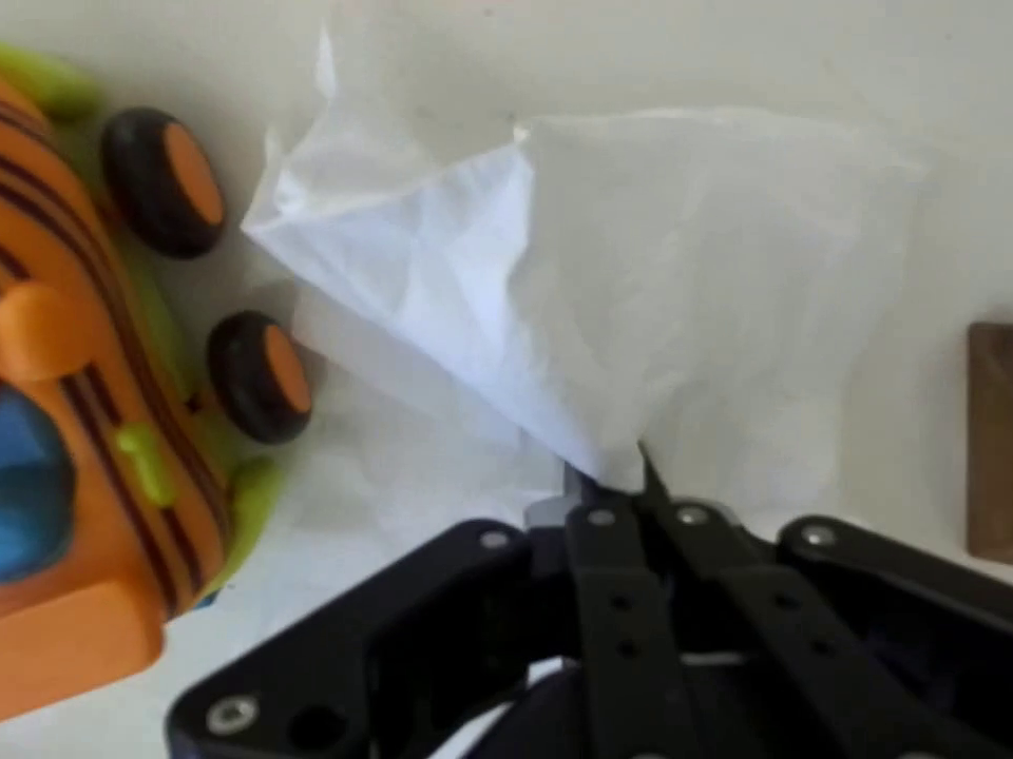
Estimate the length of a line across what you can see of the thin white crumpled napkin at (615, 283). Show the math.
Real size ≈ 13.5 cm
Opposite edges: (248, 213), (870, 333)
Size in the image = √((870 − 248)² + (333 − 213)²) = 633 px
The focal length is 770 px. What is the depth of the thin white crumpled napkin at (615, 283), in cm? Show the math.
Distance = focal length × real size ÷ size in the image = 770 × 13.5 ÷ 633 = 16.4 cm
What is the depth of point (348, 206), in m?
0.142
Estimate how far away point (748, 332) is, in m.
0.163
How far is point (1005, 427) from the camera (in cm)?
17.2
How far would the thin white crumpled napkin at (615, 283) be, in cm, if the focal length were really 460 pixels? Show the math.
Distance = focal length × real size ÷ size in the image = 460 × 13.5 ÷ 633 = 9.8 cm
